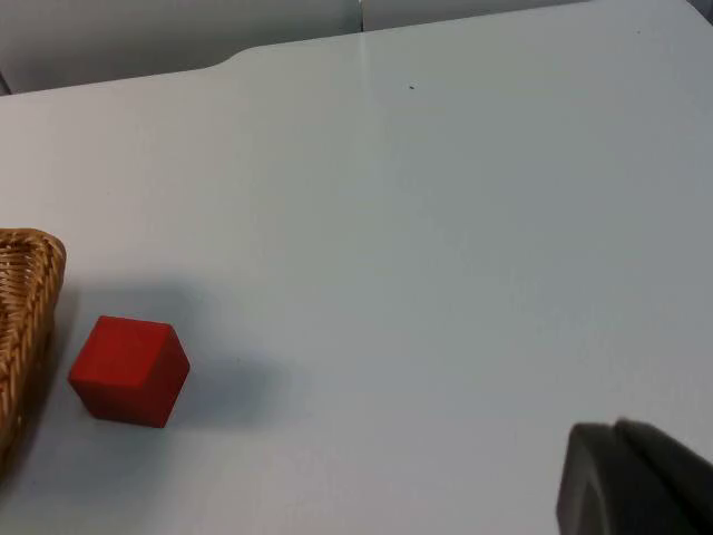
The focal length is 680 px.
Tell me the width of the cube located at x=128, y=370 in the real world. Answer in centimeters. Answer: roughly 6.8 centimeters
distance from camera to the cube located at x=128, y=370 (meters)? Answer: The camera is 0.408 meters from the cube located at x=128, y=370.
